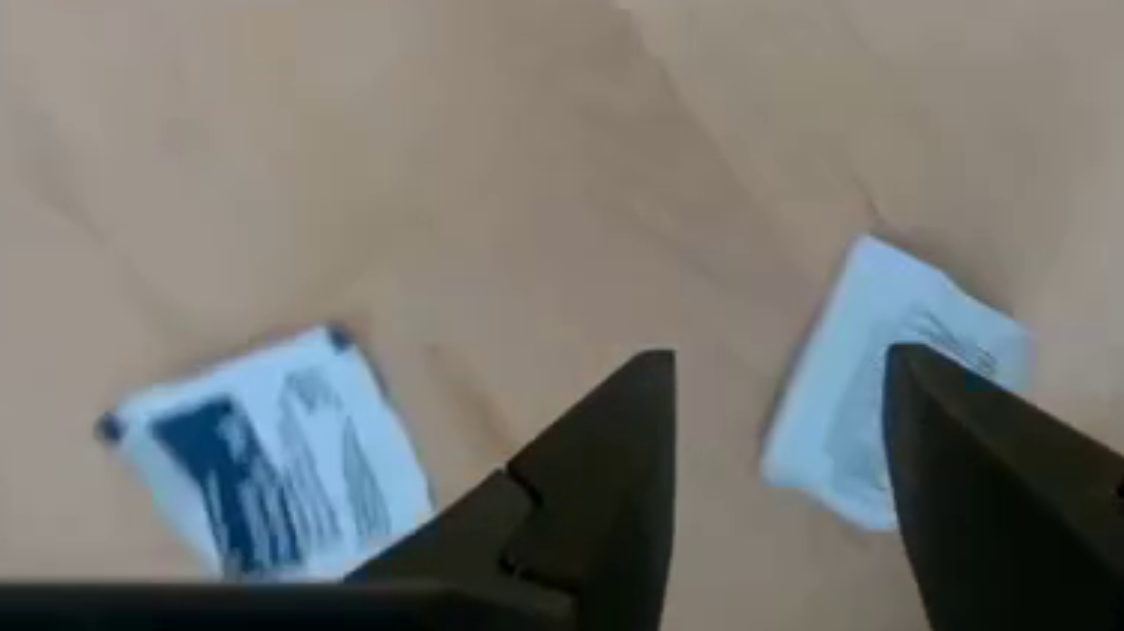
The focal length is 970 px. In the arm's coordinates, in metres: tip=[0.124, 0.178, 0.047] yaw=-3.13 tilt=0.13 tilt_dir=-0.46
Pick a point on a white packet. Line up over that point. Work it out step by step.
White packet: at (847, 375)
Where the gripper would land: (784, 233)
Gap right in the image: about 0.012 m
Gap up in the image: about -0.025 m
Image right, in the arm's axes = (cos(yaw), sin(yaw)) = (cos(-3.13), sin(-3.13)) = (-1.000, -0.012)
Image up, in the arm's axes = (-sin(yaw), cos(yaw)) = (0.012, -1.000)
Move = gap right * image right + gap up * image up = 0.012 * (-1.000, -0.012) + (-0.025) * (0.012, -1.000) = (-0.012, 0.025) m
Goal = tip + move = (0.124, 0.178) + (-0.012, 0.025) = (0.112, 0.203) m
Length of the move = sqrt((-0.012)^2 + 0.025^2) = 0.028 m
Already lined up (within 0.02 m)? 0.028 >= 0.02, so no
